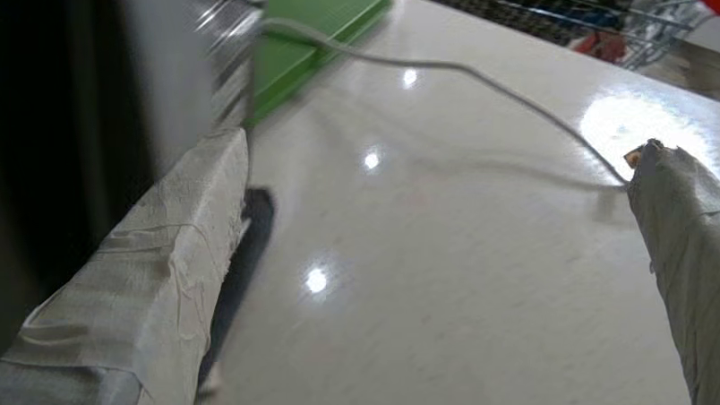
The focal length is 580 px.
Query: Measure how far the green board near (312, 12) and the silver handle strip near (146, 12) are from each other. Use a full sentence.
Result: The silver handle strip near (146, 12) lies at a distance from the green board near (312, 12) of about 0.478 m.
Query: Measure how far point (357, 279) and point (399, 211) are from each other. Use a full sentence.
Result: Point (399, 211) lies at a distance from point (357, 279) of about 0.078 m.
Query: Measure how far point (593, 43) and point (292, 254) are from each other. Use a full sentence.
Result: Point (292, 254) lies at a distance from point (593, 43) of about 0.923 m.
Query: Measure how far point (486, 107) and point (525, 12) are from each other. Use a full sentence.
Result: Point (525, 12) lies at a distance from point (486, 107) of about 0.614 m.
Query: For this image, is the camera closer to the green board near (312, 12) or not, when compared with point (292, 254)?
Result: no
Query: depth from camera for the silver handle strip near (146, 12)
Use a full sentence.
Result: From the lens, the silver handle strip near (146, 12) is about 0.146 m away.
